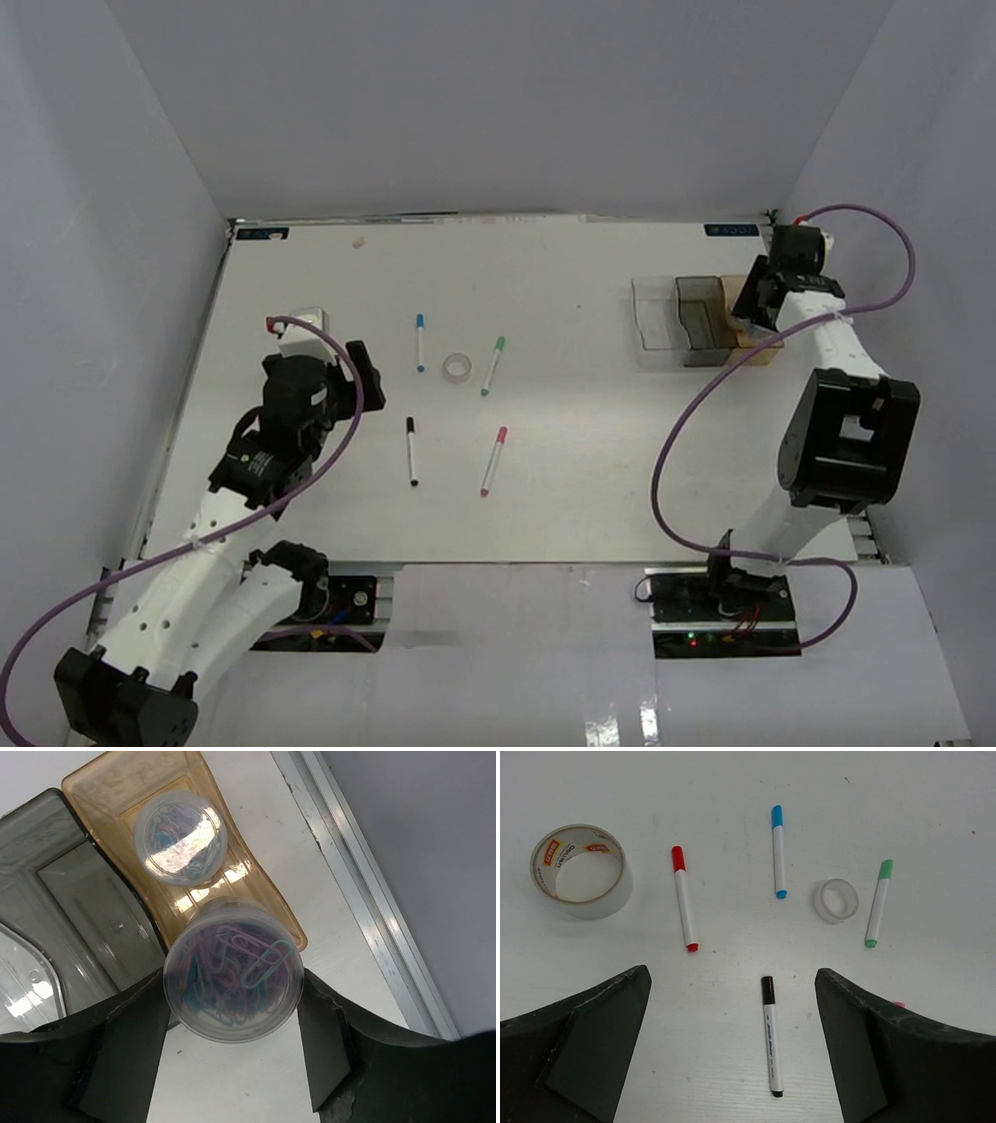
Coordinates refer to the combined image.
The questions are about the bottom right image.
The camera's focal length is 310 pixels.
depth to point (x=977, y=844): 0.44 m
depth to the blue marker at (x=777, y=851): 0.37 m
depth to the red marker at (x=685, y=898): 0.33 m
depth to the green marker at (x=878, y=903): 0.38 m
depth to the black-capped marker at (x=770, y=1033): 0.32 m
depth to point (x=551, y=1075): 0.08 m
